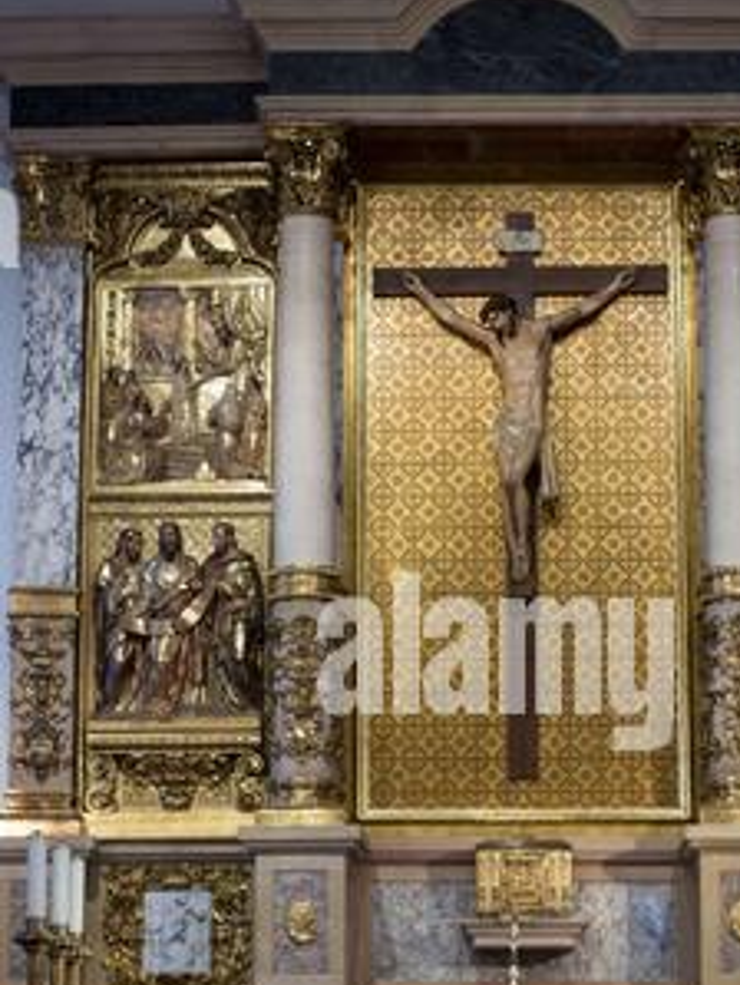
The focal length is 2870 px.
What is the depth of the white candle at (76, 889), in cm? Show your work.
Edge pixels: (79, 851), (76, 938)
True size ≈ 38.6 cm
Size in pixels = sqrt((79 - 76)^2 + (938 - 851)^2) = 87 px
Distance from the camera = focal length * true size / size in pixels = 2870 * 38.6 / 87 = 1273.4 cm
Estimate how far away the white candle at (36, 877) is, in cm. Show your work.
Edge pixels: (36, 831), (36, 924)
True size ≈ 39.4 cm
Size in pixels = 924 - 831 = 93 px
Distance from the camera = focal length * true size / size in pixels = 2870 * 39.4 / 93 = 1215.9 cm
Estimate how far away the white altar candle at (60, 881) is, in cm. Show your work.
Edge pixels: (61, 843), (60, 930)
True size ≈ 37.4 cm
Size in pixels = sqrt((61 - 60)^2 + (930 - 843)^2) = 87 px
Distance from the camera = focal length * true size / size in pixels = 2870 * 37.4 / 87 = 1233.8 cm
